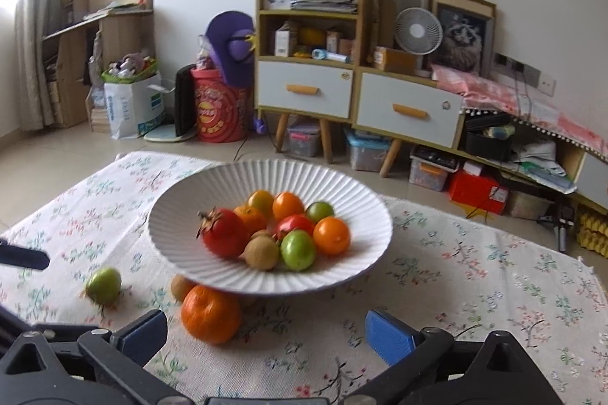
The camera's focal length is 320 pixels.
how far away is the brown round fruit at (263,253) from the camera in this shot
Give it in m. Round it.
0.22
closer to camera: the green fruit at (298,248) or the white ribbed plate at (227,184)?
green fruit
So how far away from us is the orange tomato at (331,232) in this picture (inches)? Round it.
9
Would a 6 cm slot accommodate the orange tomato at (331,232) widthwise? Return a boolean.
true
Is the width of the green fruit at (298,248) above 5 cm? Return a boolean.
false
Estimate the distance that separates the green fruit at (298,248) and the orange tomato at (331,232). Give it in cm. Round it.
3
